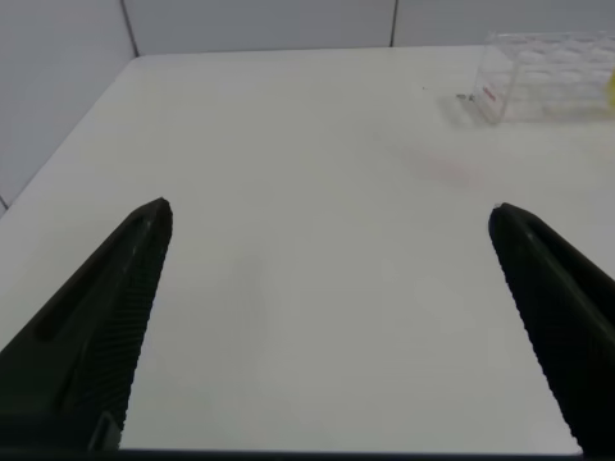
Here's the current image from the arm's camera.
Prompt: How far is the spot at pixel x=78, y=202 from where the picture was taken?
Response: 35.5 centimeters

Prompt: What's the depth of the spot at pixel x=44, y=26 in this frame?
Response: 38.7 centimeters

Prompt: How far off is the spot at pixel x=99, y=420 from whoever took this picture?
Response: 7.1 centimeters

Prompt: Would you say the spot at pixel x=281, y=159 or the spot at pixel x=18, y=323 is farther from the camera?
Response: the spot at pixel x=281, y=159

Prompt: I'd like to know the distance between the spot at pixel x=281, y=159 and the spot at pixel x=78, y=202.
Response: 18.7 centimeters

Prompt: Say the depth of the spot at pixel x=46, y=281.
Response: 29.1 centimeters

